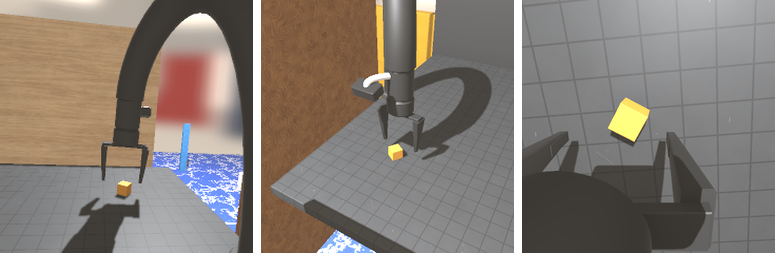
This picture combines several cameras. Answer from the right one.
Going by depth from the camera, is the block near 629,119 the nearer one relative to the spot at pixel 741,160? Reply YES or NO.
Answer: YES
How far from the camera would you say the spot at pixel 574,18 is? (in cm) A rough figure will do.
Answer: Roughly 18 centimeters.
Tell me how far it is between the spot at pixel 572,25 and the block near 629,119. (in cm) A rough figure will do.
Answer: The distance is about 10 centimeters.
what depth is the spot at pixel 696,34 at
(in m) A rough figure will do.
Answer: Looks like 0.17 meters.
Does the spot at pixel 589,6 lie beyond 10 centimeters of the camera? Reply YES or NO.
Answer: YES
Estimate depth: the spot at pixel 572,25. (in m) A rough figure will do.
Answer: The spot at pixel 572,25 sits about 0.18 meters away.
